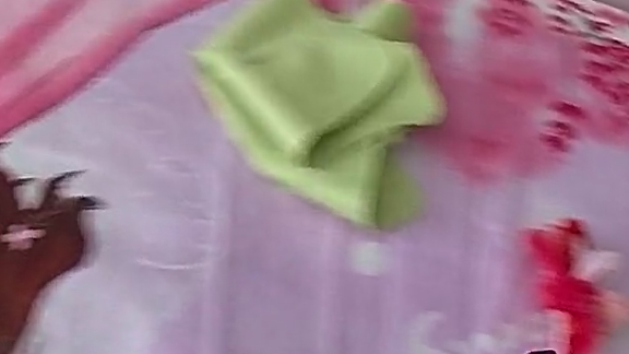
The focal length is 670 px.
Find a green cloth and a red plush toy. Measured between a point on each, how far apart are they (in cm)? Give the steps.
Green cloth: at (311, 93), depth ≈ 24.8 cm
Red plush toy: at (567, 266), depth ≈ 21.9 cm
Gap across the image ≈ 11.0 cm
Depth gap = 24.8 − 21.9 = 2.9 cm
Distance = √(gap across the image² + depth gap²) = √(11.0² + 2.9²) = 11.4 cm
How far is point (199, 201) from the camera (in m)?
0.244
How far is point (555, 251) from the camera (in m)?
0.222
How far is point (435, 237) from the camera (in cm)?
24.4
